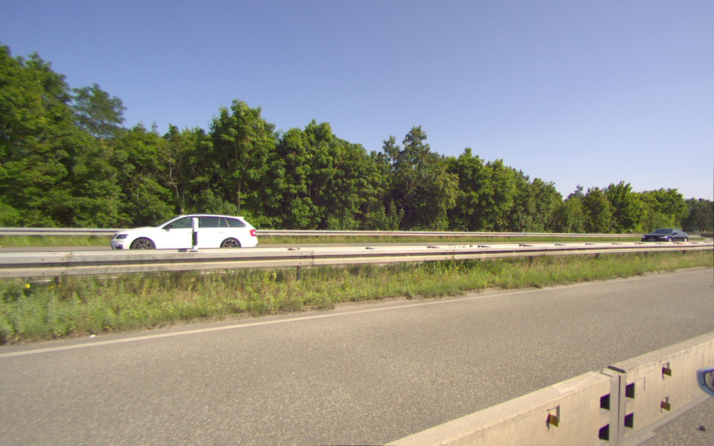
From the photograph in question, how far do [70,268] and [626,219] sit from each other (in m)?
68.1

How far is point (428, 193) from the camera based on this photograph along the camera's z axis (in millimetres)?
33358

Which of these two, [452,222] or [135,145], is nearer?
[135,145]

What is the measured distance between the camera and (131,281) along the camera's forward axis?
21.3 feet

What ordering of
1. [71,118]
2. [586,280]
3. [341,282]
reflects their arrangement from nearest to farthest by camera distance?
[341,282] < [586,280] < [71,118]

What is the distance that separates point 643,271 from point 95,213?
86.2ft

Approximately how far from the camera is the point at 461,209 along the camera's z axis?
4253 centimetres

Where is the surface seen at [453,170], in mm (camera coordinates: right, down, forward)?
(9011, -5127, 35017)

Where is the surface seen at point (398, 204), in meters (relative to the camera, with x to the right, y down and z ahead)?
(3.94, -2.11, 37.36)

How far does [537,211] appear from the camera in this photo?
41303mm

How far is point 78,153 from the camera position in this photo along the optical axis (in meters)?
23.6

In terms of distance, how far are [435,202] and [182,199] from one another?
66.1ft

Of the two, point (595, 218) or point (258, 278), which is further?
point (595, 218)

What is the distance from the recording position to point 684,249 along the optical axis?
17443mm

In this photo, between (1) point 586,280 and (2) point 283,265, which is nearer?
(2) point 283,265

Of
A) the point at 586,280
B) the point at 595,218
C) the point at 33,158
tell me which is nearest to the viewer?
the point at 586,280

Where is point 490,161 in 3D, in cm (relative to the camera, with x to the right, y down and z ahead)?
(1321, -628, 3708)

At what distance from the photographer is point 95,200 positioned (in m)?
20.9

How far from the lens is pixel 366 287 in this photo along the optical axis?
7394mm

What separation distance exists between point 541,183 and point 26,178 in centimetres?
4278

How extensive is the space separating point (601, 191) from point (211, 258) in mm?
62581

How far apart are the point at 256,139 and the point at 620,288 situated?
21218 millimetres

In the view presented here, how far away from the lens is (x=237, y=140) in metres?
23.0
